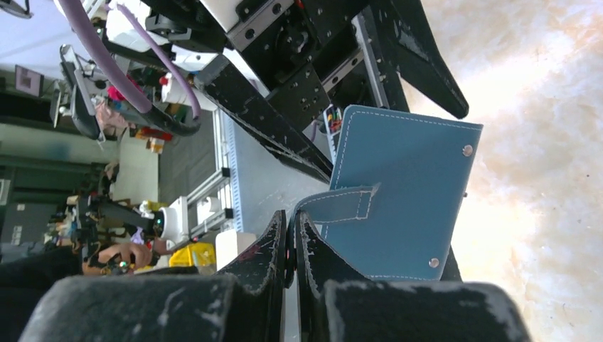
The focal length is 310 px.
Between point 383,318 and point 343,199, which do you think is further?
point 343,199

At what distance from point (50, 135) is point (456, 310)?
21.253 ft

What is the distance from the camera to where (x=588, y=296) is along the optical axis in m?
0.30

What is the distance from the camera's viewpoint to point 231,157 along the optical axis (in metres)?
0.88

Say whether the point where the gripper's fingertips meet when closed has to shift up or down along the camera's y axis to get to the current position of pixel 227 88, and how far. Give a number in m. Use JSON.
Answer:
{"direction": "up", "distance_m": 0.064}

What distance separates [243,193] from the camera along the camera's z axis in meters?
0.81

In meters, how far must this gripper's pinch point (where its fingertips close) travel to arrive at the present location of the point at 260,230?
0.60

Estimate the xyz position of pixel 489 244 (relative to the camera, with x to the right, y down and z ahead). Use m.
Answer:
(0.226, 0.085, 0.367)

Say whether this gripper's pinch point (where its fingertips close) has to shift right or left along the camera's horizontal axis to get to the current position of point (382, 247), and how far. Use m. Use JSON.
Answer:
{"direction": "right", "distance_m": 0.049}

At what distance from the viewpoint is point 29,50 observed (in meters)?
2.77

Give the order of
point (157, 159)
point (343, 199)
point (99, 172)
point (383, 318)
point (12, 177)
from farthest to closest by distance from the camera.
point (99, 172), point (12, 177), point (157, 159), point (343, 199), point (383, 318)

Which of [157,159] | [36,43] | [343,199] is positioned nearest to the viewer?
[343,199]

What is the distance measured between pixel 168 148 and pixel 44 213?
106.76 inches

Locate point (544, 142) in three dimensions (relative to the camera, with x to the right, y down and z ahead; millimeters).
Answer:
(268, -34, 336)

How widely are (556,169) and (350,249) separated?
29.7 centimetres

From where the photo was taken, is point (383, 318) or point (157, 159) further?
point (157, 159)

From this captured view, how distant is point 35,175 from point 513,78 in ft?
21.74

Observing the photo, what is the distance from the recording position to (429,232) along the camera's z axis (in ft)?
0.57

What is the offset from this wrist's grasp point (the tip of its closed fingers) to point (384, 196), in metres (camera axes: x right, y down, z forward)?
(0.049, -0.008, 0.020)

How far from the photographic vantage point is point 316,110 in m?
0.23

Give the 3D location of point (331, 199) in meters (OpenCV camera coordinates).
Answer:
(0.015, 0.013, 0.154)

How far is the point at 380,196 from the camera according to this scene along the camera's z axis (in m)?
0.17

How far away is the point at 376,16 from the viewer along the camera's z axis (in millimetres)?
191

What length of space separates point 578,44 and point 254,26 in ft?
1.18

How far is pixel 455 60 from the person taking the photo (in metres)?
0.42

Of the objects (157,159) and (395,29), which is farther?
(157,159)
